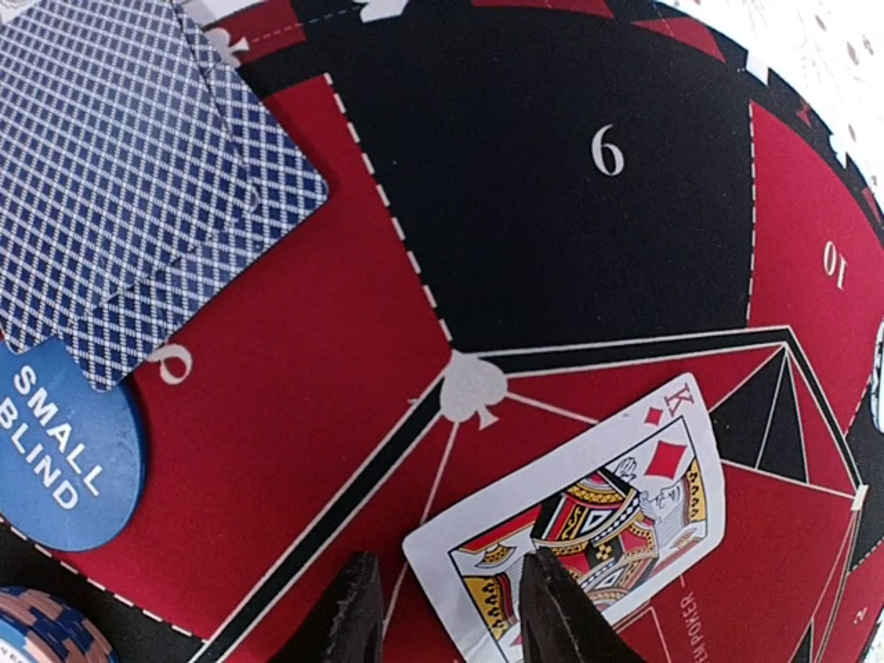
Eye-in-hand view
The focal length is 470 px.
the blue button at x=72, y=441 lateral offset from jaws: 7.8 cm to the left
lateral correction for the face-up card at x=625, y=500: right
wrist-cam vertical offset from the gripper axis to the blue button at x=72, y=441: 3.4 cm up
TCP to the face-up card at x=625, y=500 along tool axis: 1.7 cm
